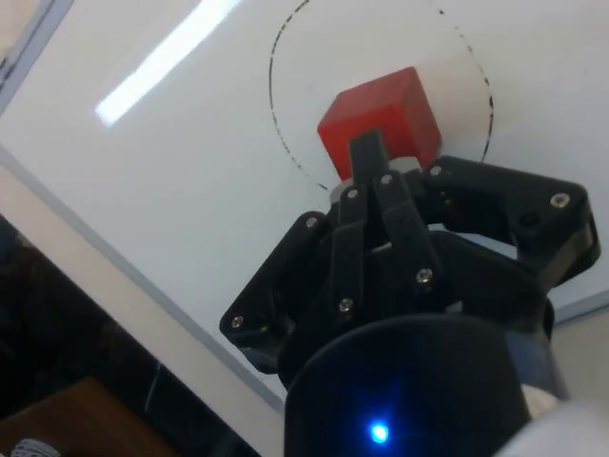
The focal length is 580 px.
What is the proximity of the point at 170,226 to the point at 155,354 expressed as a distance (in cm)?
18.8

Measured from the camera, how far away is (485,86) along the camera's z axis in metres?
0.320

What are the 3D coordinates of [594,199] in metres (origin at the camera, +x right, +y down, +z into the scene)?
(0.168, -0.023, 0.341)

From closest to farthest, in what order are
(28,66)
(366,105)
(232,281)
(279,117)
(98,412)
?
(366,105), (279,117), (28,66), (232,281), (98,412)

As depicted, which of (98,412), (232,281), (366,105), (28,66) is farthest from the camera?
(98,412)

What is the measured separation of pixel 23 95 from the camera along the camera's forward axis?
1.423ft

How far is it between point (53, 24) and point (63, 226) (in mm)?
185

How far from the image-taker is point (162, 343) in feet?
1.888

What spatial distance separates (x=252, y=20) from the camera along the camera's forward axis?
33.9cm

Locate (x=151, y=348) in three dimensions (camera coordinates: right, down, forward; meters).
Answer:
(-0.157, 0.112, 0.591)

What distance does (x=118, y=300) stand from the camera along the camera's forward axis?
55.3cm

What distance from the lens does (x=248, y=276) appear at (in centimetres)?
47.2

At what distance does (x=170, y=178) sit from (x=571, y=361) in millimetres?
324

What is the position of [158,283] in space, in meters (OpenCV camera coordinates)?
(-0.132, 0.040, 0.516)

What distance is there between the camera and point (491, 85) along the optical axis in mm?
319

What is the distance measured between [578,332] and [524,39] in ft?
0.708

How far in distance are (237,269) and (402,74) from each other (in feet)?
0.723

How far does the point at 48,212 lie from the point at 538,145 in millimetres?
397

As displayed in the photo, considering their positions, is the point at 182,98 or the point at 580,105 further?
the point at 182,98

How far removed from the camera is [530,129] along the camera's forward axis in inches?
12.86

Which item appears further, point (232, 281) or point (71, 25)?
point (232, 281)

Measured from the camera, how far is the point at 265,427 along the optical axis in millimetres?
613

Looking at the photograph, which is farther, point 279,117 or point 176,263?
point 176,263
